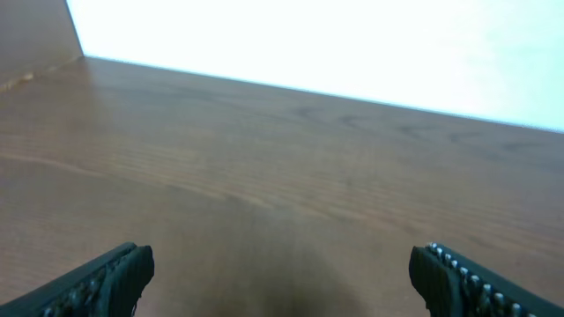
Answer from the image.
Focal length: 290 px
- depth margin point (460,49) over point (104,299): 46.6 centimeters
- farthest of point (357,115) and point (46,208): Point (357,115)
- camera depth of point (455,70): 55.8 centimeters
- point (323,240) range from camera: 32.2 centimeters
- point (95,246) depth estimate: 28.8 centimeters
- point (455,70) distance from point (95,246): 64.7 centimeters
